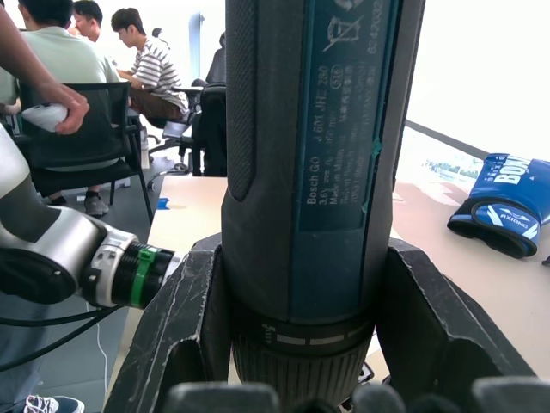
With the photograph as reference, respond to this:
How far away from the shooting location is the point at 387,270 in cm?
7.6

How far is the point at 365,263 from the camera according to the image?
0.07 meters

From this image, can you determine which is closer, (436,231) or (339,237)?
(339,237)

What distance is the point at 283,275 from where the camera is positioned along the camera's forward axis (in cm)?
6.6

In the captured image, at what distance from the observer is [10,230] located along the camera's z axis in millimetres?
250

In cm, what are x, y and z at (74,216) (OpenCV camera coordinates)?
(-17.3, 1.0, 28.6)

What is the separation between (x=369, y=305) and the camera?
0.07 m

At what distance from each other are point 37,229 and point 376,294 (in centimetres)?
28.2

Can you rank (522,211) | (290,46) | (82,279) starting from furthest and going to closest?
(522,211), (82,279), (290,46)

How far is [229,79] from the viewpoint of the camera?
0.06 metres

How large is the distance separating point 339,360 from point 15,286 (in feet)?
0.93

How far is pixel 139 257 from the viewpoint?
288 millimetres

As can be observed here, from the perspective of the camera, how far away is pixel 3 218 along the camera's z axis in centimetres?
24.4

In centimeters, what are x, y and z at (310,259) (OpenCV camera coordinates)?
(0.6, 1.0, 6.4)

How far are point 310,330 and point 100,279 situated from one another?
0.26 meters

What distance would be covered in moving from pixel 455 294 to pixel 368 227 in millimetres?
20

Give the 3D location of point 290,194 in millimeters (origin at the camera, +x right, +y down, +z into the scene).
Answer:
(2, -2, 60)

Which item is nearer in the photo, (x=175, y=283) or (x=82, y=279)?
(x=175, y=283)

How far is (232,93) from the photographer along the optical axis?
0.201 ft

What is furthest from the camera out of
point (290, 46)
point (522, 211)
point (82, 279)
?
point (522, 211)

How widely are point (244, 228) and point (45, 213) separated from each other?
274mm
